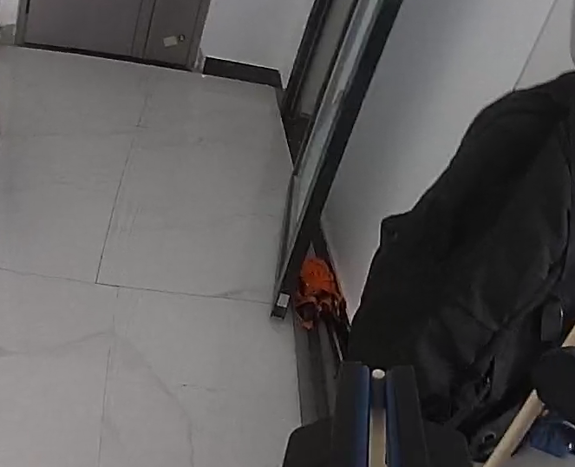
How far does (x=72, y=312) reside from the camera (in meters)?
1.03

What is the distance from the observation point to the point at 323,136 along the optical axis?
1017mm

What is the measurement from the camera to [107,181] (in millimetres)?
1438

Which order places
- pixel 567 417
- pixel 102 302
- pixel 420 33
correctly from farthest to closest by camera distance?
pixel 102 302, pixel 420 33, pixel 567 417

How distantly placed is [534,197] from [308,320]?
77.5 cm

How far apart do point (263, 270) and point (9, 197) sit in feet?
2.28

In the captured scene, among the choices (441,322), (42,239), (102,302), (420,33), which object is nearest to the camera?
(441,322)

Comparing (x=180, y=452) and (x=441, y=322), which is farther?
(x=180, y=452)

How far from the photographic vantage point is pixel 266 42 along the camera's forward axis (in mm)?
2296

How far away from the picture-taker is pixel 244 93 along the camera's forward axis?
2.26 metres

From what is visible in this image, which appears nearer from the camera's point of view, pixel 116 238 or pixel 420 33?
pixel 420 33

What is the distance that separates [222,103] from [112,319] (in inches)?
49.58

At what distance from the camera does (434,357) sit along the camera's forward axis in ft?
1.54

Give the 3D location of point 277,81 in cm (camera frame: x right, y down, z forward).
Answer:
(-5.5, -68.8, 236.6)

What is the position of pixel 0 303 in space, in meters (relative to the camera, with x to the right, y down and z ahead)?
(-0.597, 0.135, 0.983)

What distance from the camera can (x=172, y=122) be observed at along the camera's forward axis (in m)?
1.84

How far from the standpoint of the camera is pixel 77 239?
1.22 metres

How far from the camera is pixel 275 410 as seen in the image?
0.96 meters

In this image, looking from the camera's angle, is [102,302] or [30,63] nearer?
[102,302]

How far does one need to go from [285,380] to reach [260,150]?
99.5 centimetres

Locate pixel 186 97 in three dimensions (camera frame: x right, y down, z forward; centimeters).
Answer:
(-41.1, -53.3, 205.4)

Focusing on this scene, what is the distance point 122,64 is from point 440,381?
2.12m

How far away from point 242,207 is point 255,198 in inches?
2.88
